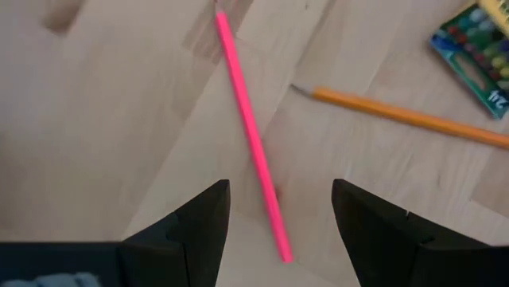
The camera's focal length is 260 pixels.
Input: To narrow the gripper's gap from the pink pen located at (221, 18), is a move to the left or to the right needed?
Output: Left
Input: Should a helper move the orange pencil located at (348, 100) left or right, as seen here, to put it in line with the gripper?
Output: Left
Input: Moving the orange pencil located at (348, 100) toward the pink pen located at (221, 18): up or down, as seen in the picture?
Output: Up
